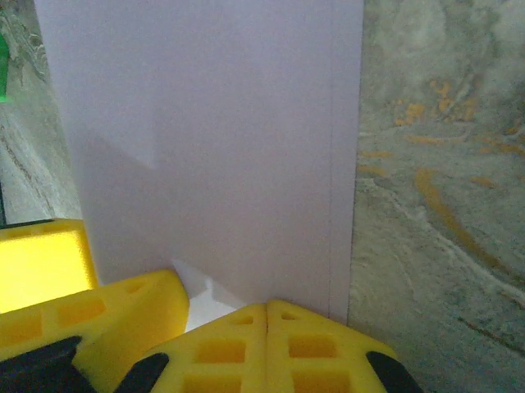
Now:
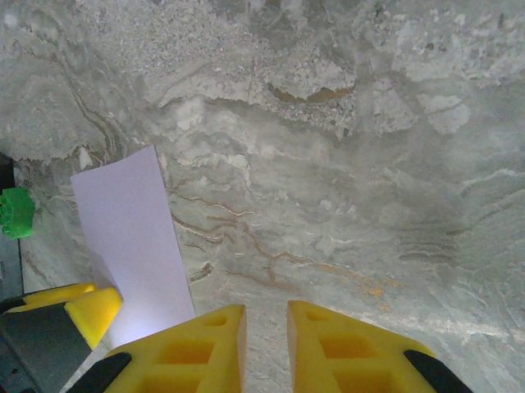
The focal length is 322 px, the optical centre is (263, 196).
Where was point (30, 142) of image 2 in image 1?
out of view
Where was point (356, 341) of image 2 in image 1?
on the gripper
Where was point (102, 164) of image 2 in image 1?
out of view
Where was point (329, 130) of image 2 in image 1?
out of view
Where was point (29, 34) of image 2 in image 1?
out of view
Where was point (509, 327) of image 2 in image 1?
out of view
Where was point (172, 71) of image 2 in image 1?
out of view
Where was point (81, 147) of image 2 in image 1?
out of view
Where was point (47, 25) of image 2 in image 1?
out of view
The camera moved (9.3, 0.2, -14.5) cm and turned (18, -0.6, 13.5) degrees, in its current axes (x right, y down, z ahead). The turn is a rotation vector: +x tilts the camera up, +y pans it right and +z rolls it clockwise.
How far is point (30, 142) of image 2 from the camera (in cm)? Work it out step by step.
Match in image 1: out of view, so can't triangulate
Estimated depth ≈ 32.4 cm
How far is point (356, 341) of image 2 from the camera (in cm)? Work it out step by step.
Match in image 1: it moves with the camera, so can't triangulate
Estimated depth ≈ 7.1 cm
